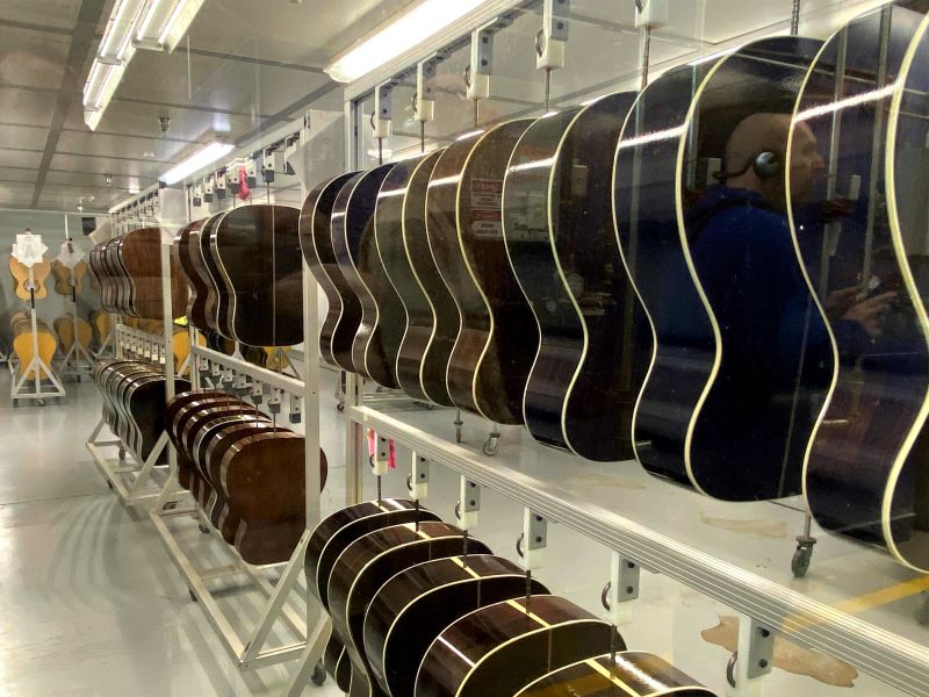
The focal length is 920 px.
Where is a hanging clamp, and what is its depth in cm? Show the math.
Position in the image: (426, 88)
Opposite edges: (422, 121), (433, 54)
Apparent size = sqrt((433 - 422)**2 + (121 - 54)**2) = 68 px
True size ~ 13.2 cm
Distance = focal length * true size / apparent size = 920 * 13.2 / 68 = 178.6 cm
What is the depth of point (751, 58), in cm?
103.5
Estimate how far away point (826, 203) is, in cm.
95.7
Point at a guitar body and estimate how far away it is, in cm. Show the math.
Position in the image: (750, 284)
Opposite edges: (743, 47), (757, 496)
Apparent size = sqrt((757 - 743)**2 + (496 - 47)**2) = 449 px
True size ~ 51.5 cm
Distance = focal length * true size / apparent size = 920 * 51.5 / 449 = 105.5 cm
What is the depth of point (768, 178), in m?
1.032
